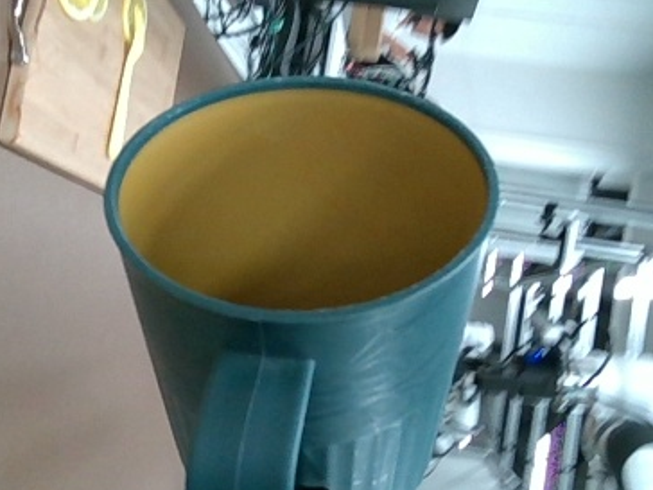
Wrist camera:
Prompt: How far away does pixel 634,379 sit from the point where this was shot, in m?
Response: 1.002

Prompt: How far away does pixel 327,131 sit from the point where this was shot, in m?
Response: 0.175

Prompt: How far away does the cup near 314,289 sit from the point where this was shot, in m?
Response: 0.199

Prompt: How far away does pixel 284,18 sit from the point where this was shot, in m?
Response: 1.403

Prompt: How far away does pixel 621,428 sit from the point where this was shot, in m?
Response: 0.973

